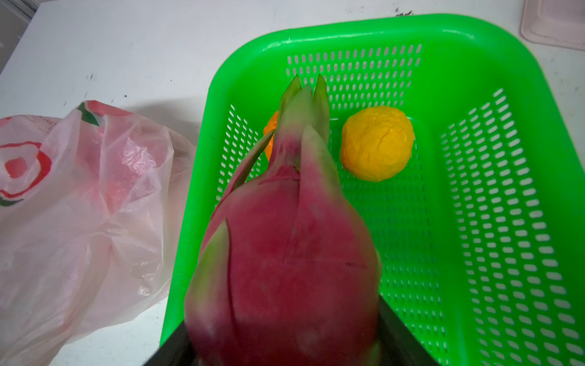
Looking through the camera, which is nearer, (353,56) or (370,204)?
(353,56)

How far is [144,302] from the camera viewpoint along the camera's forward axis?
186 mm

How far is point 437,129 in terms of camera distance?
229 millimetres

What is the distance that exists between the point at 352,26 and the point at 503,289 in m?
0.24

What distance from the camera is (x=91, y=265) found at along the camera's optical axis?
16.0 cm

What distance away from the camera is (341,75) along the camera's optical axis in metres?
0.22

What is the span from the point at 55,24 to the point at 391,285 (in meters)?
0.77

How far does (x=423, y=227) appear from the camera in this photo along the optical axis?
0.21m

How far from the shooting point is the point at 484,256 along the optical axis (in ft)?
0.57

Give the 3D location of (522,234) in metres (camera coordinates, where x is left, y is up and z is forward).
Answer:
(-0.165, -0.036, 0.145)

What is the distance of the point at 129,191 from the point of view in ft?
0.63

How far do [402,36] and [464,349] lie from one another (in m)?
0.27

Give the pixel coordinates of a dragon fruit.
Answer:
[285, 253]

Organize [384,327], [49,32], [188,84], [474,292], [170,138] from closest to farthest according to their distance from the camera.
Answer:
1. [384,327]
2. [474,292]
3. [170,138]
4. [188,84]
5. [49,32]

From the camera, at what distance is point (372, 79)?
22.1 cm

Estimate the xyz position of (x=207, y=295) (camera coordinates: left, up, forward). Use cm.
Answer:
(2.5, -3.1, 6.0)

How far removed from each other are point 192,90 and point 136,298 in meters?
0.28

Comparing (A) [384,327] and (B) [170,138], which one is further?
(B) [170,138]
